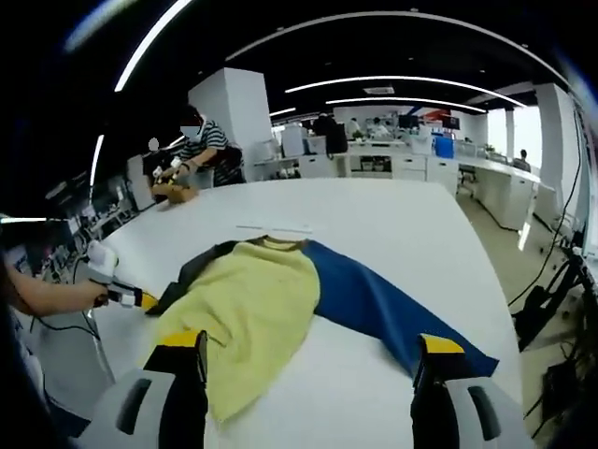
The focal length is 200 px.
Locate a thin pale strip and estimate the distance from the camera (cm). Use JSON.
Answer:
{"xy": [272, 227], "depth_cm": 58.3}

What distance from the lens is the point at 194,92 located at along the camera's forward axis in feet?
7.034

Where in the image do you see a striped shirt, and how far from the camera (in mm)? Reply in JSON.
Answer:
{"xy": [201, 140], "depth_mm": 1302}

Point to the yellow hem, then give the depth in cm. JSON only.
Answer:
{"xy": [248, 374], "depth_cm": 20.4}

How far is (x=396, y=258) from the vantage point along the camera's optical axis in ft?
1.232

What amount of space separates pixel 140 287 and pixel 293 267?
440mm

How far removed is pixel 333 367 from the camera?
0.209 meters

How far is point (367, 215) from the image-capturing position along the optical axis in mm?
571

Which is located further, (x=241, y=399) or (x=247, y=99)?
(x=247, y=99)

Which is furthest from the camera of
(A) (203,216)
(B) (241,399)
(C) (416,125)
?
(C) (416,125)

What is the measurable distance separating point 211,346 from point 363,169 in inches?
186.01

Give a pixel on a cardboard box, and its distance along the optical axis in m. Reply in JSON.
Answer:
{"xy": [176, 192], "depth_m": 1.178}

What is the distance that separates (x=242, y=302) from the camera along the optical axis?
320mm

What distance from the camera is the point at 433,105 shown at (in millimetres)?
3955

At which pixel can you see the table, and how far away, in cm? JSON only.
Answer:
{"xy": [403, 224], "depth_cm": 49.0}

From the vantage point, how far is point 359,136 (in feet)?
15.145

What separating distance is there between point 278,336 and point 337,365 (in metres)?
0.092

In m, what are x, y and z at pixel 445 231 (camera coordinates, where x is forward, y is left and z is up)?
(0.430, -0.366, 0.029)

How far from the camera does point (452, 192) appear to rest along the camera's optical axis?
1.715 metres

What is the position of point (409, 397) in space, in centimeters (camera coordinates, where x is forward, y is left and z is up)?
(15.0, -11.7, -17.5)

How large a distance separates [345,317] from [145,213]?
183.7 cm

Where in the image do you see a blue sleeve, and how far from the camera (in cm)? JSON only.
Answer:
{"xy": [391, 313], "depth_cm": 25.0}

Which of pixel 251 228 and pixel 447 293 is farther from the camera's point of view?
pixel 251 228
